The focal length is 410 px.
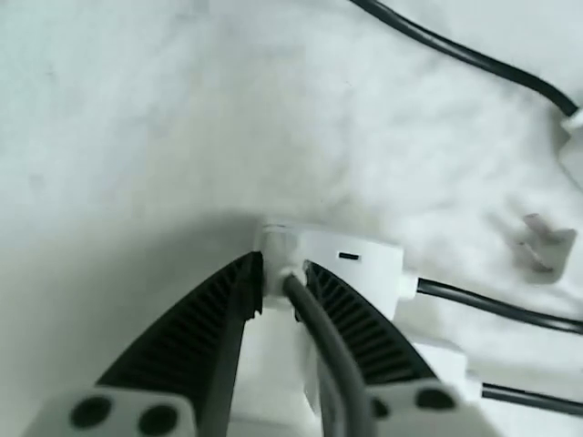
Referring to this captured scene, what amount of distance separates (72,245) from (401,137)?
11.9cm

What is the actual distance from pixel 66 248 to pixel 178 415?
0.299ft

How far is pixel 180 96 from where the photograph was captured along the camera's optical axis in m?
0.144

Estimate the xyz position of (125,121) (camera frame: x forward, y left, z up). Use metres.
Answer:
(0.142, 0.060, 0.034)

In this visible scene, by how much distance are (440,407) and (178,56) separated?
0.133 m

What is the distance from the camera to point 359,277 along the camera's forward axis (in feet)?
0.462

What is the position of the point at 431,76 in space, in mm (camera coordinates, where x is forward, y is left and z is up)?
(150, -48, 52)

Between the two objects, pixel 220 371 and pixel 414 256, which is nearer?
pixel 220 371

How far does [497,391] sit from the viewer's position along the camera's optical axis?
0.144m

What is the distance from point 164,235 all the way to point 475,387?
118 millimetres

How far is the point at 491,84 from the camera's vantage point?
0.496 feet

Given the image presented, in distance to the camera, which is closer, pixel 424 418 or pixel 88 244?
pixel 424 418

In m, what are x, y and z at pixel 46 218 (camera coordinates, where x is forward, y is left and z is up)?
(0.138, 0.085, 0.000)

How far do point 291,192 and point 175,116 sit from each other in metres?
0.048

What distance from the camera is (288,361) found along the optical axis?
14.1cm

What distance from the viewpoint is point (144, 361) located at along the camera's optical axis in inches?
3.47

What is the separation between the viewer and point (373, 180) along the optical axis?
0.146 meters

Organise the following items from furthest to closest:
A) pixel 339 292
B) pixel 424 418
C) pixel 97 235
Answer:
pixel 97 235, pixel 339 292, pixel 424 418

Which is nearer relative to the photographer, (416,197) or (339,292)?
(339,292)

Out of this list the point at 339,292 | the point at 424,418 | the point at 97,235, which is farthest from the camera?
the point at 97,235

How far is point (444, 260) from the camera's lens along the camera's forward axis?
0.146 meters

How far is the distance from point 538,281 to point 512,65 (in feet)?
0.261

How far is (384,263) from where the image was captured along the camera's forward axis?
0.466 ft
